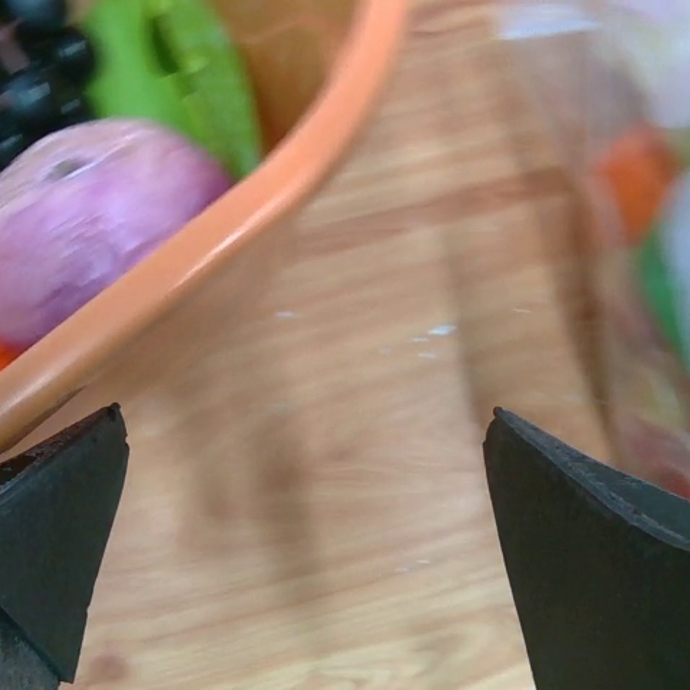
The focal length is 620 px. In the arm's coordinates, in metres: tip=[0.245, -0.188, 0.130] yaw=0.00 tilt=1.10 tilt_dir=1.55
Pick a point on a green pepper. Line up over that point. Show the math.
Green pepper: pixel (184, 51)
Spot straight below the gripper: (291, 449)
Error right in the image ≈ -0.040 m
Error up in the image ≈ 0.124 m
Image right, in the arm's axes = (cos(yaw), sin(yaw)) = (cos(0.00), sin(0.00)) = (1.000, 0.000)
Image up, in the arm's axes = (-sin(yaw), cos(yaw)) = (0.000, 1.000)
Move = error right × image right + error up × image up = -0.040 × (1.000, 0.000) + 0.124 × (0.000, 1.000) = (-0.040, 0.124) m
New position = tip + move = (0.245, -0.188) + (-0.040, 0.124) = (0.205, -0.064) m
Length of the move = √((-0.040)² + 0.124²) = 0.130 m
Lined up already (within 0.02 m)? 0.130 ≥ 0.02, so no
